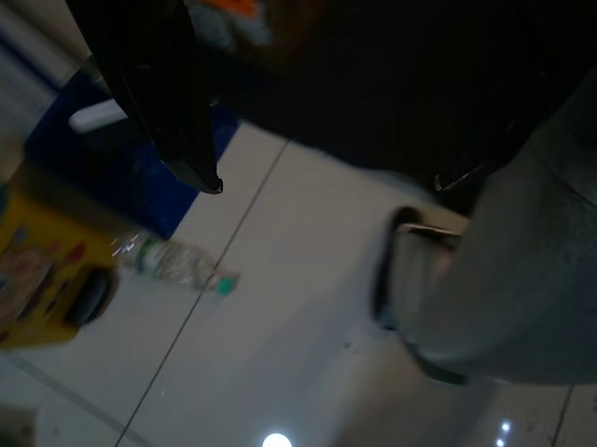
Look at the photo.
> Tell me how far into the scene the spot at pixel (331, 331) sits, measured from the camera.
Roughly 59 centimetres.
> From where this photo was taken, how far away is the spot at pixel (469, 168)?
Depth: 10 centimetres.
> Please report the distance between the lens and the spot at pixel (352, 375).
About 56 centimetres from the camera.
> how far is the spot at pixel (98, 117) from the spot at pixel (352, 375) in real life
I get 59 centimetres.
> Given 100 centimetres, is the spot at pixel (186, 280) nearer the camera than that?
yes
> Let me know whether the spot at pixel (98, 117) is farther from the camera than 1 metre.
no
